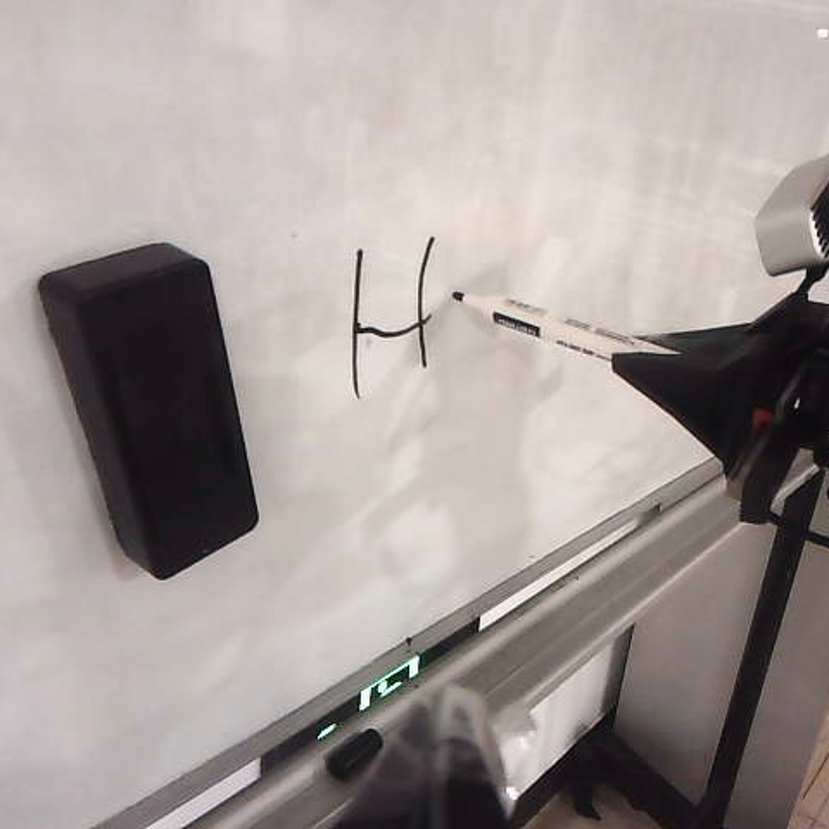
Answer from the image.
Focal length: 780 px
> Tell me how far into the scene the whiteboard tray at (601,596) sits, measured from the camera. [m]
0.659 m.
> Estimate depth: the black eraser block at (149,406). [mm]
282 mm.
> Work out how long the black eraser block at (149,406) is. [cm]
12.8 cm.
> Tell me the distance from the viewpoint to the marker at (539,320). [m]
0.409 m.
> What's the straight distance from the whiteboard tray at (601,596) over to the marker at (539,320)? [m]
0.327 m.
